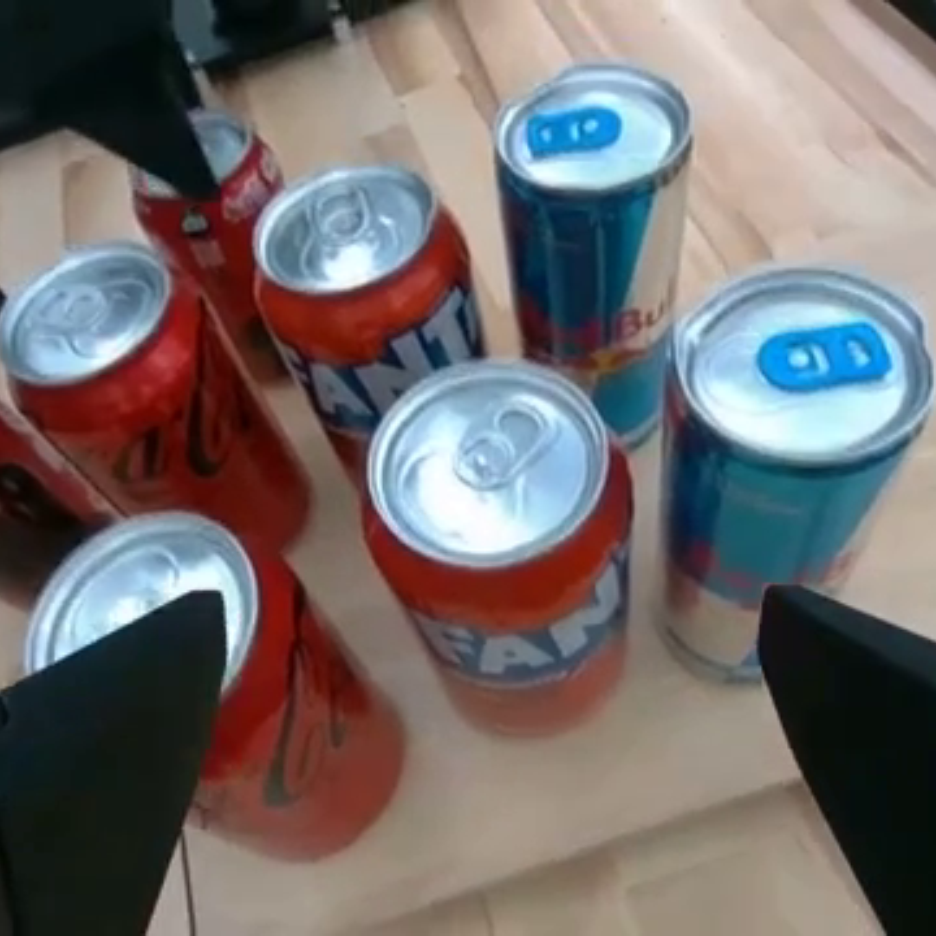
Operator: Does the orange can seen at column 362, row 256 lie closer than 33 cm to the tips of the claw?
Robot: Yes
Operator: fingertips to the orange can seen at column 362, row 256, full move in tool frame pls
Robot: Left by 2.7 cm, up by 3.0 cm, forward by 14.8 cm
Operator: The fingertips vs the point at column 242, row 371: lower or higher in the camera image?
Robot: Lower
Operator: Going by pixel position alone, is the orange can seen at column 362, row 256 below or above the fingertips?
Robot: Above
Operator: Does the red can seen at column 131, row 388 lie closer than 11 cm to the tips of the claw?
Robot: No
